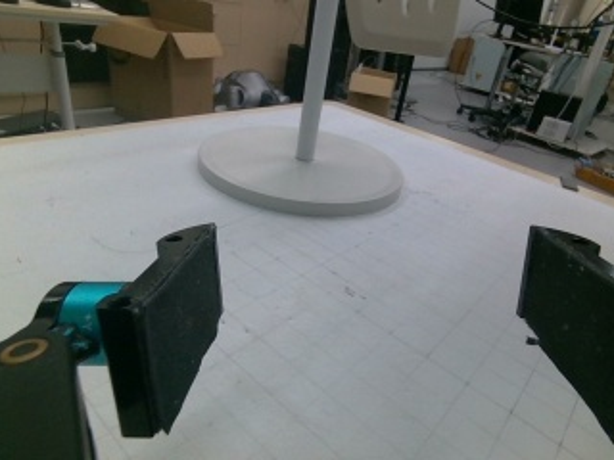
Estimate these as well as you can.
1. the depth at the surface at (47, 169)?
363 millimeters
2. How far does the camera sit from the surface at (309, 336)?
231 millimeters
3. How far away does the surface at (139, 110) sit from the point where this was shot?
2270 millimeters
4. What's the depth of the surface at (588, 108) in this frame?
2743 millimeters
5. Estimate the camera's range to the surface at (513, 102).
3216 millimeters
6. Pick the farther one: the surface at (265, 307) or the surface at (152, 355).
the surface at (265, 307)
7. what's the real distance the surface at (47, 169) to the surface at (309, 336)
281 millimeters
